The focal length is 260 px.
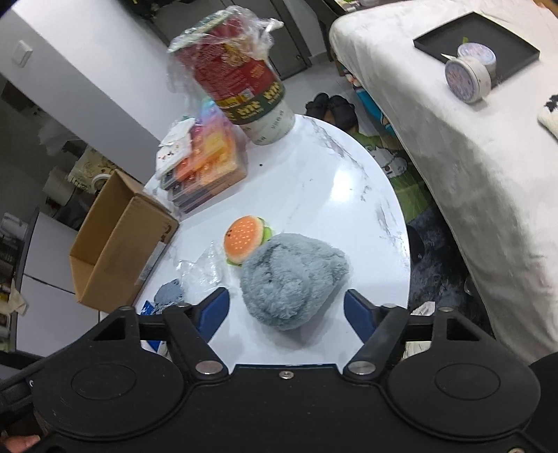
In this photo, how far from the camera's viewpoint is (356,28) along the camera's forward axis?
85.1 centimetres

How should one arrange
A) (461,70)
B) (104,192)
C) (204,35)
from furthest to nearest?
1. (461,70)
2. (104,192)
3. (204,35)

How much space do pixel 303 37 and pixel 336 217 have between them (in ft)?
5.784

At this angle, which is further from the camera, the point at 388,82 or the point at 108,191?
the point at 388,82

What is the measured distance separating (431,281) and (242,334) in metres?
0.790

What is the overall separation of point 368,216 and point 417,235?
752 millimetres

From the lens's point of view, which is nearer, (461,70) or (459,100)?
(461,70)

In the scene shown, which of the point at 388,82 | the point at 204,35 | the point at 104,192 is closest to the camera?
the point at 204,35

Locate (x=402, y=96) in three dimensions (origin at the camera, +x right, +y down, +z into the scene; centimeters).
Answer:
(38.2, -43.9, 71.2)

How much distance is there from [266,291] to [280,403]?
6.66 inches

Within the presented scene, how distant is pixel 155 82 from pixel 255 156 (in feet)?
3.601

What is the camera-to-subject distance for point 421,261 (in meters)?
0.863

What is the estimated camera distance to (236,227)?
0.989ft

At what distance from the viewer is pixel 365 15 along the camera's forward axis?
0.881 meters

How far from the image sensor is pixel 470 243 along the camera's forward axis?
58.7cm

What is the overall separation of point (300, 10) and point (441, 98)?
131.4 centimetres

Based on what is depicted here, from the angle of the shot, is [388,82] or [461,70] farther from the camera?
[388,82]

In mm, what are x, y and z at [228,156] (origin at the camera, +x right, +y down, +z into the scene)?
(-81, -104, 349)

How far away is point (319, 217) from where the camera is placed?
29.8 cm

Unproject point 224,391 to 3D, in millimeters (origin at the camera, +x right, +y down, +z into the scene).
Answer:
(-14, 36, 49)

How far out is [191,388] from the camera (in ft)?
0.161

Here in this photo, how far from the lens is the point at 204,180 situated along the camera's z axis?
14.10 inches

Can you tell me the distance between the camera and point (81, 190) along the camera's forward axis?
1.428 metres
